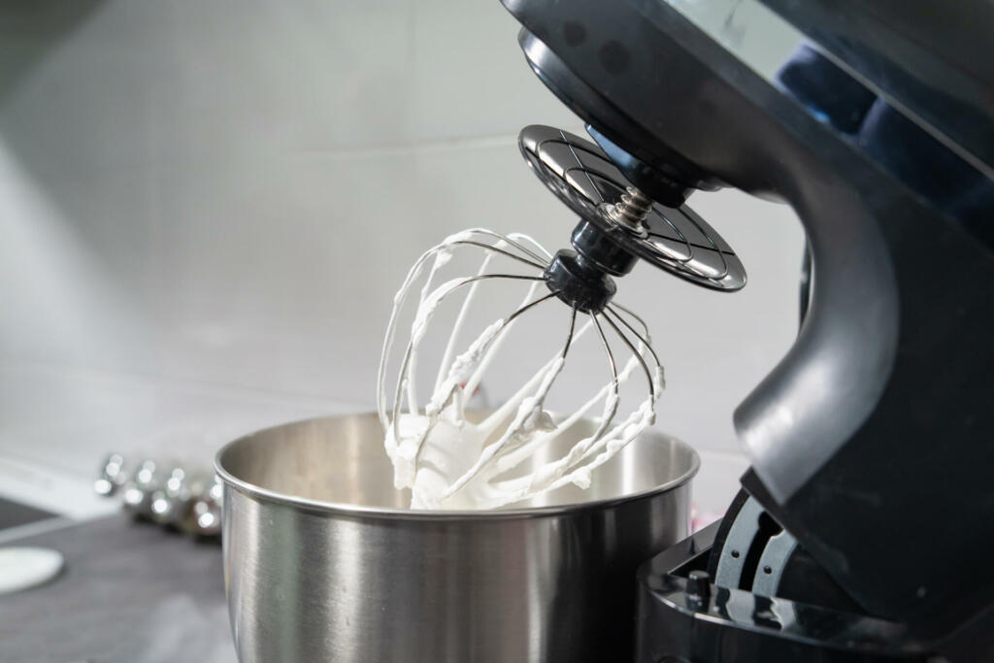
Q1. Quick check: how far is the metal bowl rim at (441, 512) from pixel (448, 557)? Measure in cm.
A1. 1.9 cm.

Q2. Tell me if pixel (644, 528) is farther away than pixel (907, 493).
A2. Yep.

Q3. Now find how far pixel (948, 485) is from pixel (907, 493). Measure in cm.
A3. 1.4 cm.

